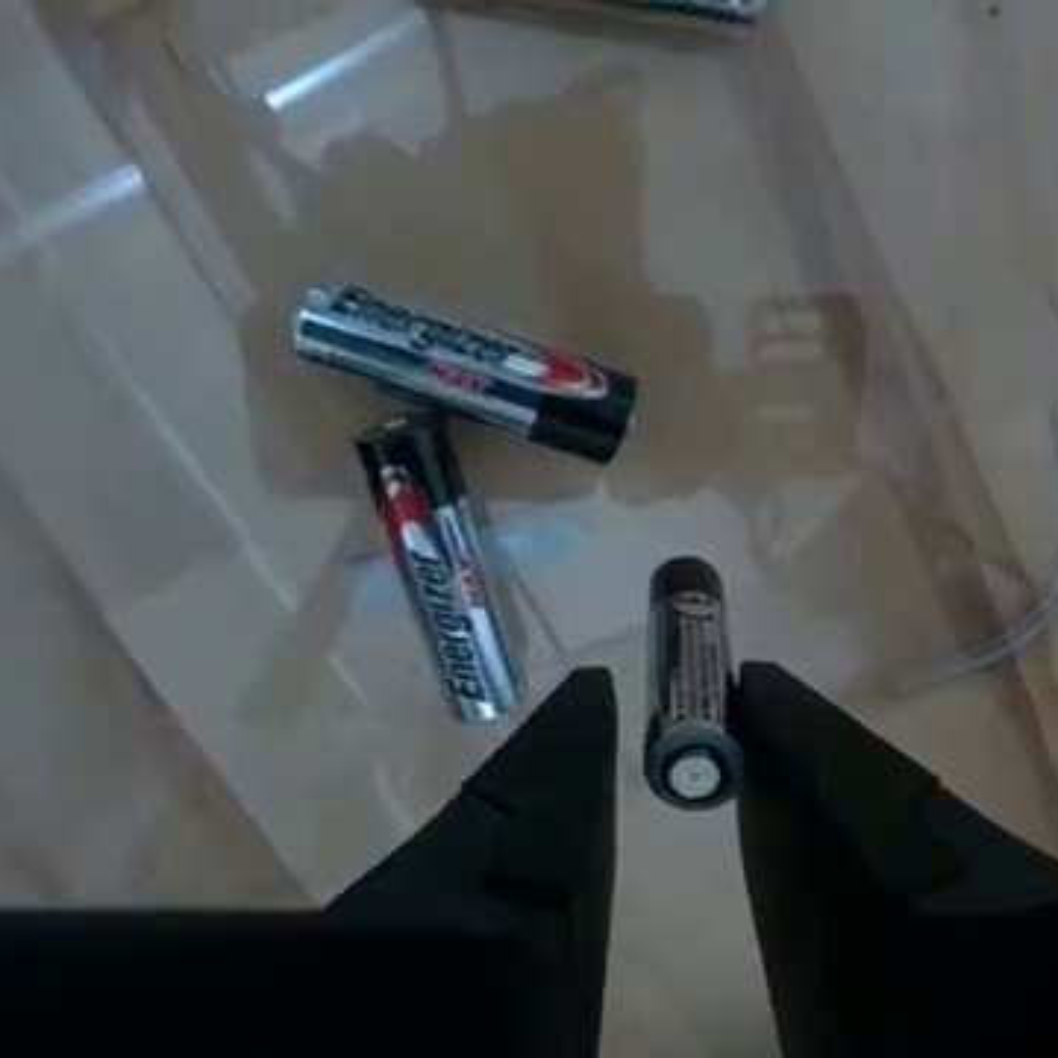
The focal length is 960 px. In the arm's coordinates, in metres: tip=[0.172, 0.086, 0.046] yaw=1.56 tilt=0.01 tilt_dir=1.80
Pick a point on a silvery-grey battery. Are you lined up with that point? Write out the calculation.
Silvery-grey battery: pixel (695, 762)
Spot straight below the gripper: (628, 538)
Error right in the picture: about 0.001 m
Error up in the picture: about 0.004 m
Picture right, in the arm's axes = (cos(yaw), sin(yaw)) = (cos(1.56), sin(1.56)) = (0.011, 1.000)
Picture up, in the arm's axes = (-sin(yaw), cos(yaw)) = (-1.000, 0.011)
Move = error right * picture right + error up * picture up = 0.001 * (0.011, 1.000) + 0.004 * (-1.000, 0.011) = (-0.004, 0.001) m
Goal = tip + move = (0.172, 0.086) + (-0.004, 0.001) = (0.168, 0.087) m
Length of the move = sqrt((-0.004)^2 + 0.001^2) = 0.004 m
Lined up (within 0.02 m)? 0.004 < 0.02, so yes
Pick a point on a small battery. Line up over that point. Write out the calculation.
Small battery: pixel (459, 368)
Spot straight below the gripper: (628, 538)
Error right in the picture: about -0.025 m
Error up in the picture: about 0.031 m
Picture right, in the arm's axes = (cos(yaw), sin(yaw)) = (cos(1.56), sin(1.56)) = (0.011, 1.000)
Picture up, in the arm's axes = (-sin(yaw), cos(yaw)) = (-1.000, 0.011)
Move = error right * picture right + error up * picture up = -0.025 * (0.011, 1.000) + 0.031 * (-1.000, 0.011) = (-0.031, -0.025) m
Goal = tip + move = (0.172, 0.086) + (-0.031, -0.025) = (0.141, 0.061) m
Length of the move = sqrt((-0.031)^2 + (-0.025)^2) = 0.040 m
Lined up to begin with (within 0.02 m)? 0.040 >= 0.02, so no
